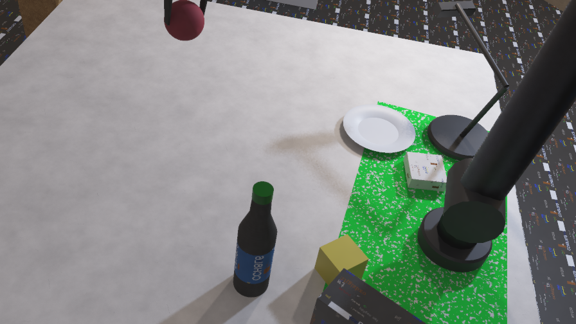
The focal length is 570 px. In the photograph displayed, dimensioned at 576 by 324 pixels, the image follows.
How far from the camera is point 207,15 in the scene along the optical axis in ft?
5.116

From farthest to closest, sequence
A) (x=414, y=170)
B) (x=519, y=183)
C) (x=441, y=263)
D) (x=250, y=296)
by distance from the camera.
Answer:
(x=519, y=183)
(x=414, y=170)
(x=441, y=263)
(x=250, y=296)

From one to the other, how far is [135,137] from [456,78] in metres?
0.832

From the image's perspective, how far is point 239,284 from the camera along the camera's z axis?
3.037 ft

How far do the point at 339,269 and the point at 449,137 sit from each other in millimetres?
501

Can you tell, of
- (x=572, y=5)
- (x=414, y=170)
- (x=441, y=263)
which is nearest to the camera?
(x=572, y=5)

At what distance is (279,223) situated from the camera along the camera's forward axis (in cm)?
106.0

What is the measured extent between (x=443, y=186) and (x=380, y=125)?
21.9cm

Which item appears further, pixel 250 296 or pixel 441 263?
pixel 441 263

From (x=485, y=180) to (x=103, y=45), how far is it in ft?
3.170

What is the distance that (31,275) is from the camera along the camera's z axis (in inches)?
36.19

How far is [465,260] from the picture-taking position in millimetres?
1006

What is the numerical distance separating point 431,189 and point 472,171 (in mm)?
245

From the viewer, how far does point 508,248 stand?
1.085 m

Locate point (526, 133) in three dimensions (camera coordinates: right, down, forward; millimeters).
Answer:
(348, -42, 828)

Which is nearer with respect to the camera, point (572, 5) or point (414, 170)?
point (572, 5)

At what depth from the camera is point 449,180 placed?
3.276 feet

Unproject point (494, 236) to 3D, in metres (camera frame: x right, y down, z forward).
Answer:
(0.348, 0.126, 0.957)

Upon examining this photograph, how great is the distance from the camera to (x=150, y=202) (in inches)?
41.72

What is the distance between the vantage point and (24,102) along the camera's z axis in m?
1.215

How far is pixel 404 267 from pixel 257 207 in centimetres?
35.3

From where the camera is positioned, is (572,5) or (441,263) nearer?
(572,5)

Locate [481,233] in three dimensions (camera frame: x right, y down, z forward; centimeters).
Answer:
(32.6, 12.0, 95.9)
